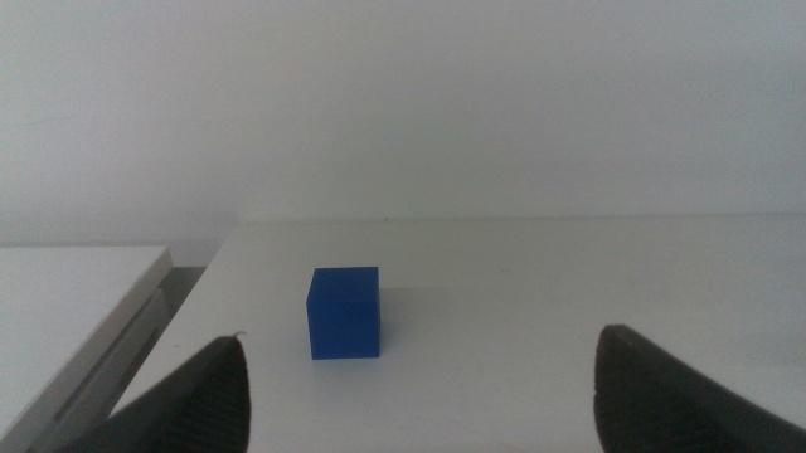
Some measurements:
- Need the left-right offset of the blue cube seen at (x=343, y=295) wrt the fingertips.
- Roughly 4.7 centimetres to the left for the blue cube seen at (x=343, y=295).
- How far forward of the tool tip is the blue cube seen at (x=343, y=295), along the tool axis?
- Close to 26.7 centimetres.
